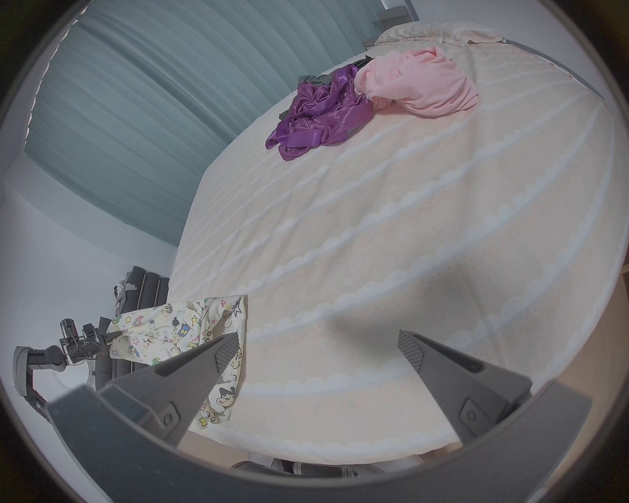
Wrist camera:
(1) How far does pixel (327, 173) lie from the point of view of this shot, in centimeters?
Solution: 27.3 cm
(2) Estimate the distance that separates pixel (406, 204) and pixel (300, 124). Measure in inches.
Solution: 12.3 in
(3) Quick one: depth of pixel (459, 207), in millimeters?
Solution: 140 mm
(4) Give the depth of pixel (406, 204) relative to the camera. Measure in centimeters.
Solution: 17.6 cm
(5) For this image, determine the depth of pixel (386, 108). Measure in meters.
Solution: 0.265 m
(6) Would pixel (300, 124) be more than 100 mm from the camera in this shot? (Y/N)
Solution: Y
